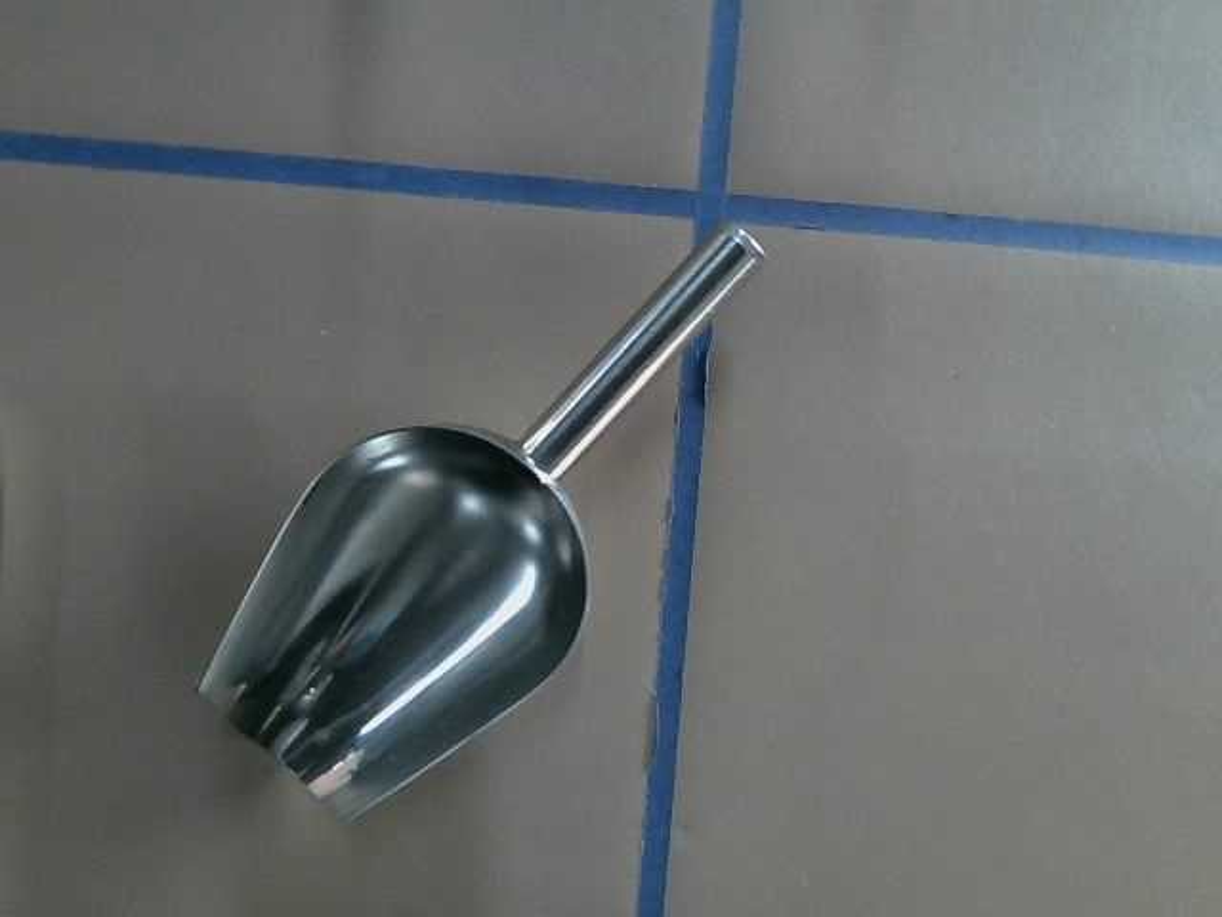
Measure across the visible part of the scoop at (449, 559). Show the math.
Real size ≈ 23.4 cm
Endpoints: (263, 746), (760, 249)
Apparent size = sqrt((760 - 263)^2 + (746 - 249)^2) = 703 px
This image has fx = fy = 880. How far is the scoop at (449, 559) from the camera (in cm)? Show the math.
Depth = focal length * real size / apparent size = 880 * 23.4 / 703 = 29.3 cm
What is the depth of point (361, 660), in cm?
29.4
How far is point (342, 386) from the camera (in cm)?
31.4
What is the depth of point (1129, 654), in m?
0.327
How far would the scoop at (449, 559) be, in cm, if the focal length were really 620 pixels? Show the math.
Depth = focal length * real size / apparent size = 620 * 23.4 / 703 = 20.6 cm
